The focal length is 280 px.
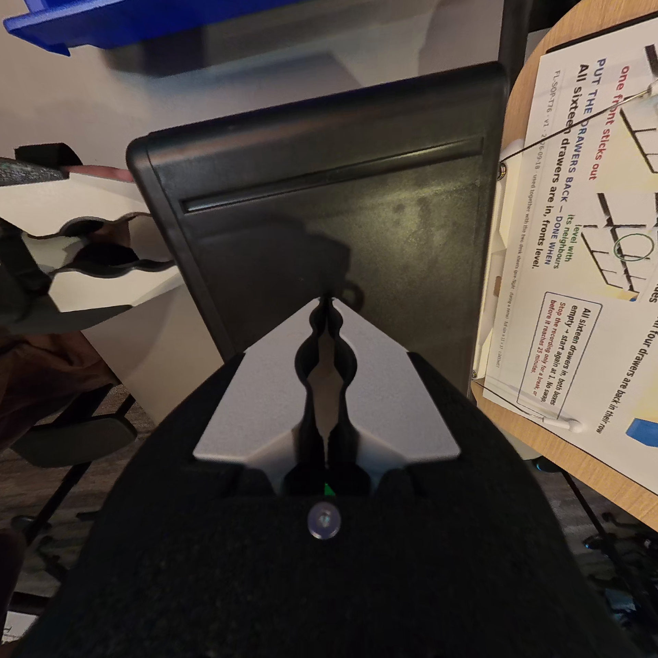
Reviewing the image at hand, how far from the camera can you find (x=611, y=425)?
216mm

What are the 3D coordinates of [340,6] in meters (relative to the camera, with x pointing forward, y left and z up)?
(0.240, -0.010, 0.280)

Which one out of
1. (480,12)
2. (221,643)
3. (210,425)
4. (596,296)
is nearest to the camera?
(221,643)

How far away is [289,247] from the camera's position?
0.137 metres

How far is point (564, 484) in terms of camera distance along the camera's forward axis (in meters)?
1.826

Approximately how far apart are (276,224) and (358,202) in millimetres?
40

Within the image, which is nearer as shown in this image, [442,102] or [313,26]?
[442,102]

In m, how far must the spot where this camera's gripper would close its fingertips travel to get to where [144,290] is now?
0.117

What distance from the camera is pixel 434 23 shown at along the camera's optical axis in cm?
24.6

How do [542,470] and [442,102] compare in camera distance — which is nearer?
[442,102]

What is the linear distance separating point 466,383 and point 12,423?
665 mm

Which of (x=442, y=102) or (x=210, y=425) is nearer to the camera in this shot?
(x=210, y=425)

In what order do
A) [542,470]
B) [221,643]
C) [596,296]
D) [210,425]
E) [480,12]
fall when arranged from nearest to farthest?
[221,643] < [210,425] < [596,296] < [480,12] < [542,470]

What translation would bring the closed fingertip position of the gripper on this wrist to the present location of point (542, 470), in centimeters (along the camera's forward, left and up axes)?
(152.0, -129.6, -87.2)

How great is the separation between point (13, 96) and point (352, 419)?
0.446 meters

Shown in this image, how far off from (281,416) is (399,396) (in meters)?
0.033

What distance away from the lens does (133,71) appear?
260 millimetres

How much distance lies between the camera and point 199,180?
120 millimetres

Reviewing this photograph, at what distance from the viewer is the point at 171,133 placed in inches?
4.51

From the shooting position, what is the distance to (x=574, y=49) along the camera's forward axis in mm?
149

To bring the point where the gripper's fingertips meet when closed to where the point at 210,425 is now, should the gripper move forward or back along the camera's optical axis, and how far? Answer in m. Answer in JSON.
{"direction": "back", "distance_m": 0.081}

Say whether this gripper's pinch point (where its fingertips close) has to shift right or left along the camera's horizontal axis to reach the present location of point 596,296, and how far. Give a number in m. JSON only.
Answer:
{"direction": "right", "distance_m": 0.183}

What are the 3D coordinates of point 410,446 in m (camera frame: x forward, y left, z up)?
(0.066, -0.019, -0.028)

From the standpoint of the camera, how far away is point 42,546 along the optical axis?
7.056 feet

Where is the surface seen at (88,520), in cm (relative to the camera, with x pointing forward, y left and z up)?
(193.9, 169.1, -134.2)

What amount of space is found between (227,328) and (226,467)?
0.110 metres

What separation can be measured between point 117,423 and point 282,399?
0.528 m
